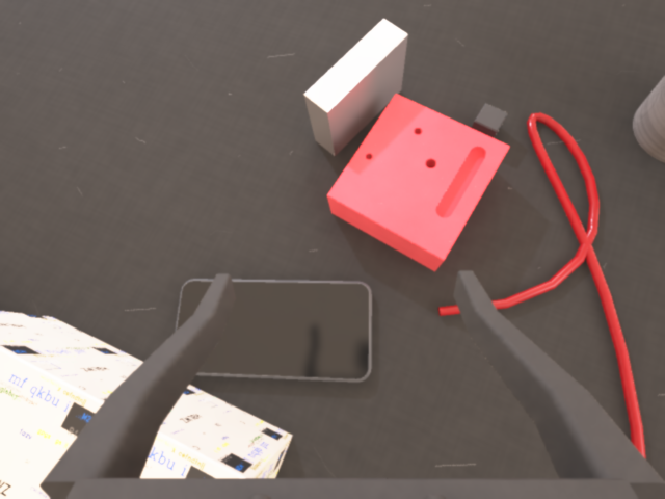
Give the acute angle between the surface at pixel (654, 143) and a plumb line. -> 8 degrees.
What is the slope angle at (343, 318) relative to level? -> 0 degrees.
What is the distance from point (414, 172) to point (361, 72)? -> 3 in.
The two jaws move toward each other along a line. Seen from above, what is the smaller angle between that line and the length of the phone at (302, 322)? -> 2 degrees.
